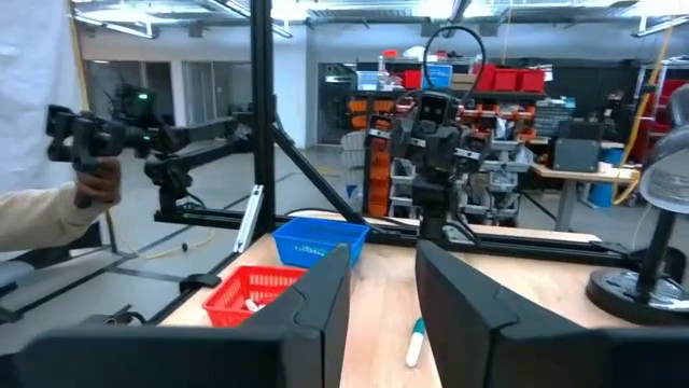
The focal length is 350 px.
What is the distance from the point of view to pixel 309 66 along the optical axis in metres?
5.108

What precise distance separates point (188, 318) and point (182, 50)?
5426 millimetres

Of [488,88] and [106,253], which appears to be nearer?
[488,88]

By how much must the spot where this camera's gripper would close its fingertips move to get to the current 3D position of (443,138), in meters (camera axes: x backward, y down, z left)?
(-0.401, -0.102, -0.131)

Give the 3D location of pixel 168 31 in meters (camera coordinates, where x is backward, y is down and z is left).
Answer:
(-4.865, -2.309, 2.517)

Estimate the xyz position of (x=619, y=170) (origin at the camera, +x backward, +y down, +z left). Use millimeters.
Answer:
(-2060, -147, -1637)

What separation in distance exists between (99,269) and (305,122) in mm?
3565

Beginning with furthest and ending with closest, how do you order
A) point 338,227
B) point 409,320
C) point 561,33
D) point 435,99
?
1. point 561,33
2. point 338,227
3. point 435,99
4. point 409,320

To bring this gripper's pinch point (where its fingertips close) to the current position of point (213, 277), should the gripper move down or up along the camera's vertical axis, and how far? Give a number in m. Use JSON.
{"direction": "down", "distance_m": 0.114}

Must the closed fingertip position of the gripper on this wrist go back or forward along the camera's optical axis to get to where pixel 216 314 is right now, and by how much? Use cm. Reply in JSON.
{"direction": "forward", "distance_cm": 27.8}

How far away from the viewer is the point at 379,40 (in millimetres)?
4881

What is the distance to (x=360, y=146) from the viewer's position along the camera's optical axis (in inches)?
110.68

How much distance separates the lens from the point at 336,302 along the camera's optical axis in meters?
0.069

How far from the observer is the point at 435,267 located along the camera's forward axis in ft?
0.280

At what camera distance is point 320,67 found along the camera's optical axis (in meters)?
5.084

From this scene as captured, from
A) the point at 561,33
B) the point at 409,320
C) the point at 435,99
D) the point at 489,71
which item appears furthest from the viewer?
the point at 561,33

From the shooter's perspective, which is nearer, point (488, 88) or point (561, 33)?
point (488, 88)

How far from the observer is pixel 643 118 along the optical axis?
363.7cm

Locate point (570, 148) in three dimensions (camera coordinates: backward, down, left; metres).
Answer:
(-2.075, -0.284, -1.347)

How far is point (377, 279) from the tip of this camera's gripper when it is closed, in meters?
0.489

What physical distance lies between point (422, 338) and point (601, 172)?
2.186 m

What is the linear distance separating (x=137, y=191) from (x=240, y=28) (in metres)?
2.611

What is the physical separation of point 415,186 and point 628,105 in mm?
4318

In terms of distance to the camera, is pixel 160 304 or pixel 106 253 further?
pixel 106 253

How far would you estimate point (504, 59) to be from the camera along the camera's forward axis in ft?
14.692

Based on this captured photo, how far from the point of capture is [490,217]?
223.7 centimetres

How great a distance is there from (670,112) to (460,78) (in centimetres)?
184.8
